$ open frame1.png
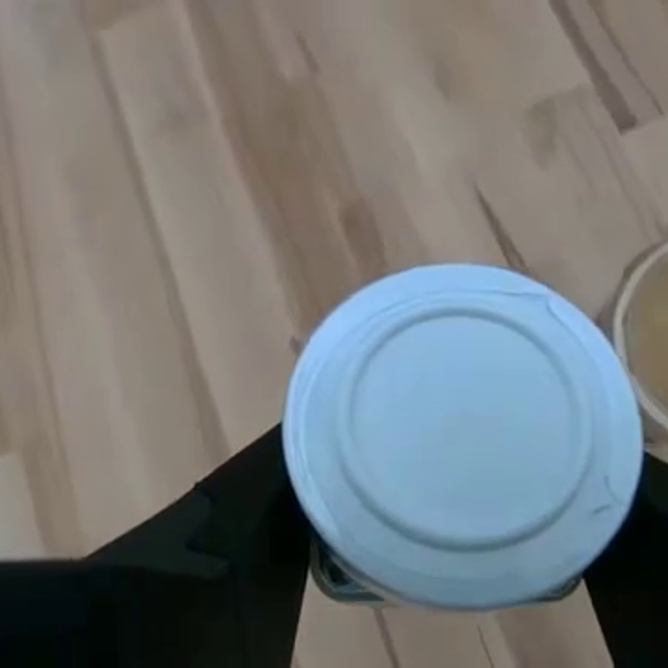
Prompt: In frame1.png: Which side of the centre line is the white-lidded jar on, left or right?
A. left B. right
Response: B

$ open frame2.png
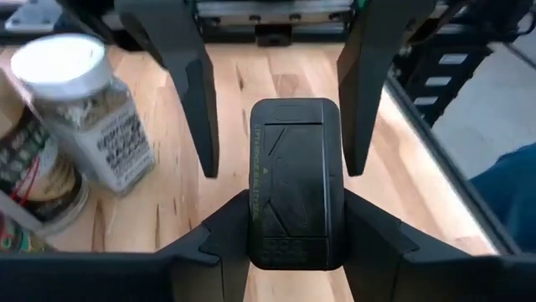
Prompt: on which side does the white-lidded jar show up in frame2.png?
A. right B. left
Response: B

